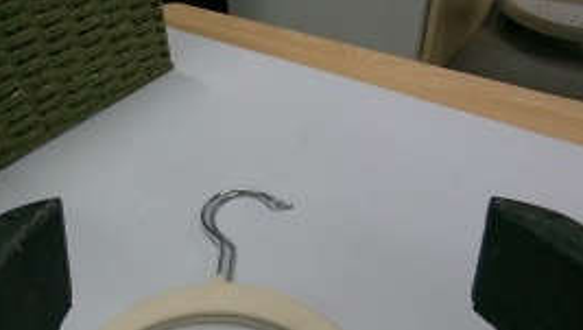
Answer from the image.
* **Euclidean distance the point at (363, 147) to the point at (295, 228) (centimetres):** 9.5
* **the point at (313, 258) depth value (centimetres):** 27.6
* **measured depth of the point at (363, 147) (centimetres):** 35.7
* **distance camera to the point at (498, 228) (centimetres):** 9.4
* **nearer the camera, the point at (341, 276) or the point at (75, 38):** point at (341, 276)
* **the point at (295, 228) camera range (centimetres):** 29.4
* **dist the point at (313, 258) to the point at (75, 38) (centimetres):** 25.1
